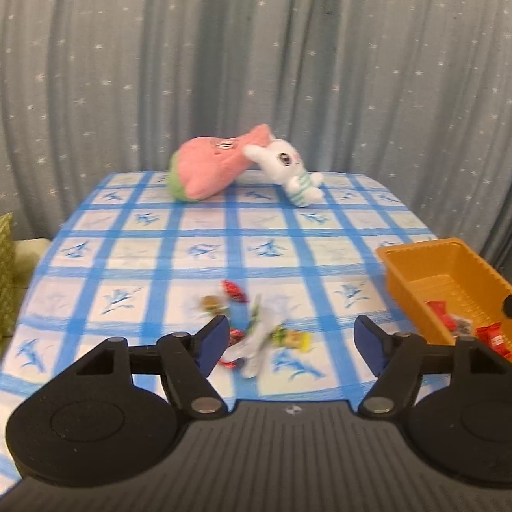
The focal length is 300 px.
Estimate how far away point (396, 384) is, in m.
0.068
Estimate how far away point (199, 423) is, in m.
0.053
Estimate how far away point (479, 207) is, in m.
1.073
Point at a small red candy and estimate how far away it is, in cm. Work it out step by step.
Location: (231, 288)
Edge pixels: (222, 280), (245, 302)
Size in the image = √((245 - 222)² + (302 - 280)²) = 32 px
Physical size ≈ 4.4 cm
Depth = focal length × physical size / size in the image = 300 × 4.4 / 32 = 41.2 cm
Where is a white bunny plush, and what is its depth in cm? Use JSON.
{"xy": [279, 160], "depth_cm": 56.5}
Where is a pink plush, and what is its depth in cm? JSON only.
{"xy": [209, 162], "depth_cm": 55.5}
